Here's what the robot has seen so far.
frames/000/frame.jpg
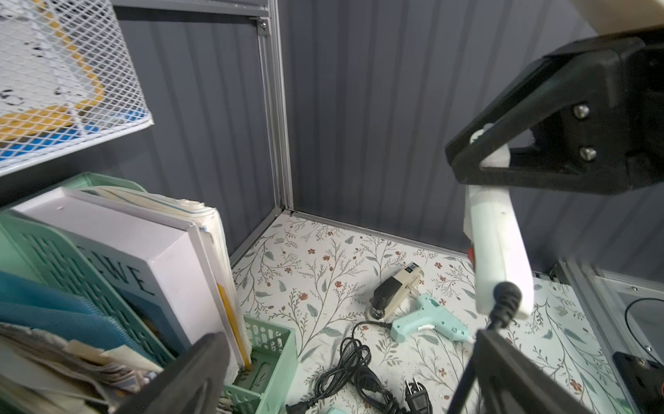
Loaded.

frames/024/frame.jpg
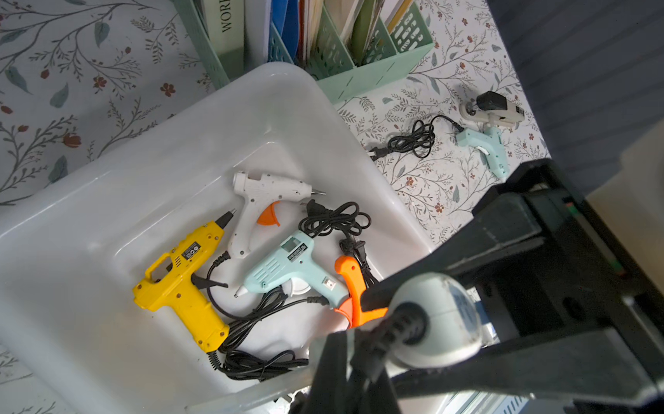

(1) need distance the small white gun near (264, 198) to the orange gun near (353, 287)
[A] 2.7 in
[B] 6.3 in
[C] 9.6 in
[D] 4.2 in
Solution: [B]
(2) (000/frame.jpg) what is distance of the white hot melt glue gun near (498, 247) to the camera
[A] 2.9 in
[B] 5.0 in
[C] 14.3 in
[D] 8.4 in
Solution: [B]
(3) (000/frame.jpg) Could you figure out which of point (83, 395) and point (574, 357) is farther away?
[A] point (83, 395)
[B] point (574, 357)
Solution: [B]
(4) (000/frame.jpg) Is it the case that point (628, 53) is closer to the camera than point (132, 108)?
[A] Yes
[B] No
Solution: [A]
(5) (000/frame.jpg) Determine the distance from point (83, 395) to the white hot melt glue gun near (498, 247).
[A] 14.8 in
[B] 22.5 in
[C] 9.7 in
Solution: [C]
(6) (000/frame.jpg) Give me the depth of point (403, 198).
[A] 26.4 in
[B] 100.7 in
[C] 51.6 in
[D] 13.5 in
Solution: [A]
